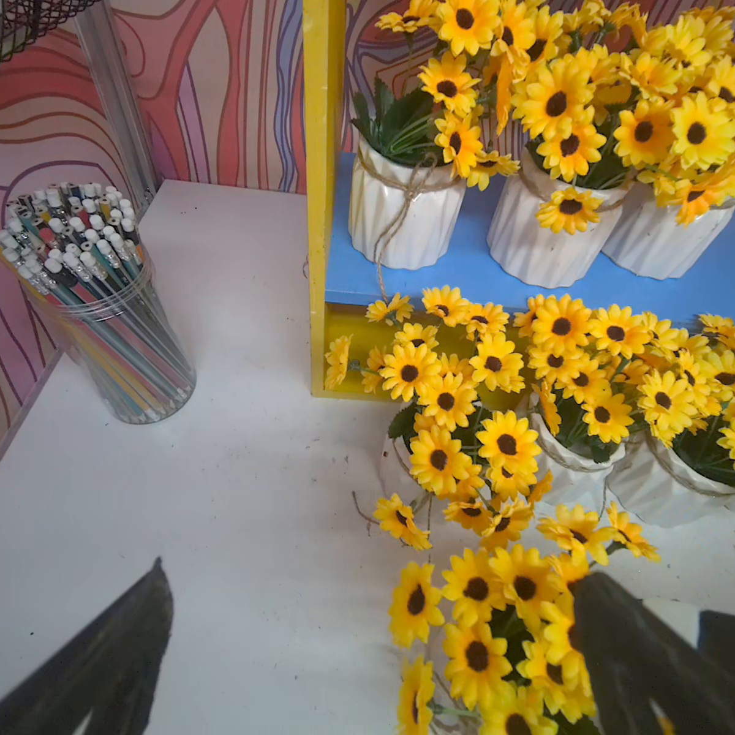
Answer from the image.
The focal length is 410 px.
The gripper needs to line up with the twine at 422,169; what side-to-side move does that take?
A: right by 36 mm
B: left by 36 mm
A

The gripper needs to line up with the sunflower at 475,669; what side-to-side move does that take?
A: right by 46 mm
B: left by 46 mm
A

The gripper needs to line up with the outer pot at 418,243; what side-to-side move does that take?
A: left by 38 mm
B: right by 38 mm
B

How far should the fingers shift up or down, in the wrist frame, to be in line with the sunflower at 475,669?
A: down by 106 mm
B: up by 106 mm
A

Find the depth of the outer pot at 418,243.
A: 813 mm
B: 318 mm
C: 508 mm
D: 198 mm
B

At what distance from the camera does the sunflower at 475,669 appear?
A: 106 mm
B: 180 mm
B

From the wrist camera's point of view, how high or low is the outer pot at 418,243 relative to the gripper's aim?
A: up by 21 mm
B: down by 21 mm
A

Project the fingertip-to-twine at 422,169 vector onto the approach axis: how long is it?
A: 1015 mm
B: 239 mm
C: 387 mm
D: 627 mm
B

